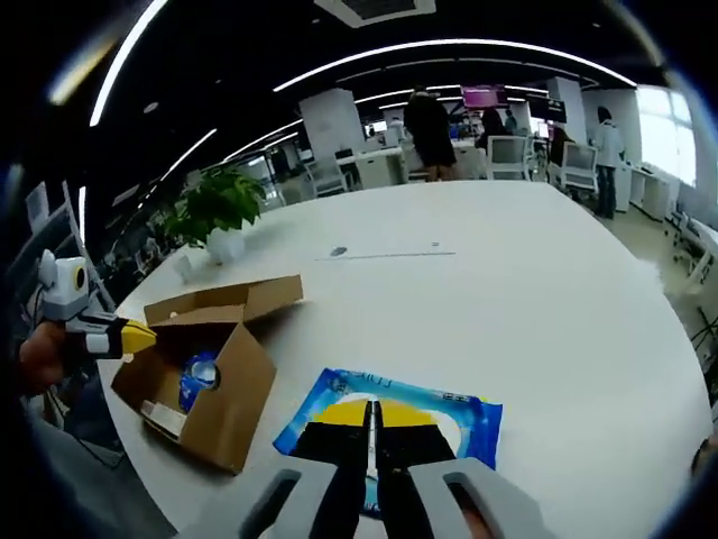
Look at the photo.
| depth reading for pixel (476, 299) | 12.4 inches |
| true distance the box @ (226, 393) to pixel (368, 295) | 10.0 inches |
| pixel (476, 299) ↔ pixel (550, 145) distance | 132.1 inches |
